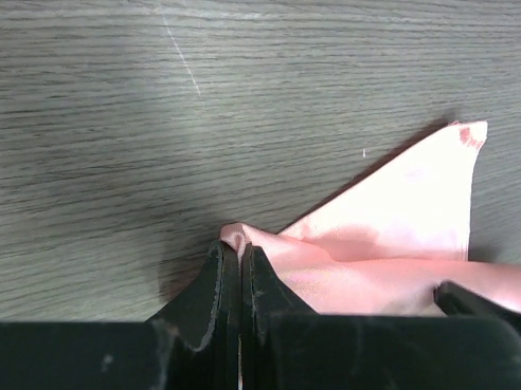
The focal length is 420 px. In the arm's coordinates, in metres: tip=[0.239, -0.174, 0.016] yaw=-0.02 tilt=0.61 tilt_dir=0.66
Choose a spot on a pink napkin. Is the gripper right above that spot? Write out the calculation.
Pink napkin: pixel (372, 252)
Going straight down, the gripper lands at: (229, 242)
Offset right in the picture ≈ 0.068 m
Offset up in the picture ≈ -0.024 m
Picture right, in the arm's axes = (cos(yaw), sin(yaw)) = (cos(-0.02), sin(-0.02)) = (1.000, -0.020)
Picture up, in the arm's axes = (-sin(yaw), cos(yaw)) = (0.020, 1.000)
Move = offset right * picture right + offset up * picture up = 0.068 * (1.000, -0.020) + (-0.024) * (0.020, 1.000) = (0.068, -0.025) m
Goal = tip + move = (0.239, -0.174) + (0.068, -0.025) = (0.307, -0.199) m
Length of the move = sqrt(0.068^2 + (-0.025)^2) = 0.072 m
Lined up (within 0.02 m)? 0.072 >= 0.02, so no
